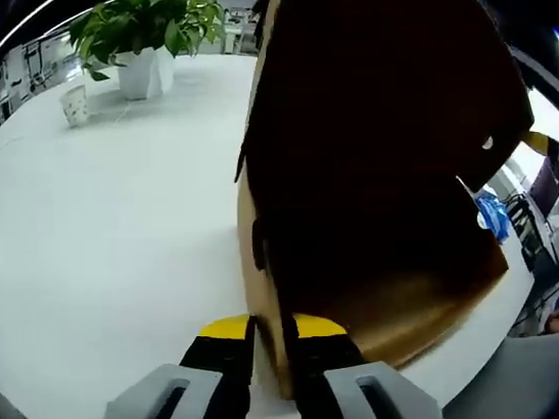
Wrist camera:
Question: Is pixel (225, 58) or the white desk at (91, 212) the nearer one?
Answer: Closer: the white desk at (91, 212)

Question: Would you say pixel (127, 347) lies more than 0.06 meters from where the camera is?
Answer: Yep

Question: Could you estimate how far pixel (427, 371) is from the camera? [m] Round it.
Answer: About 0.14 meters from the camera.

Question: Could you figure out which of pixel (114, 329) and pixel (117, 196) is farther away?
Answer: Probably pixel (117, 196).

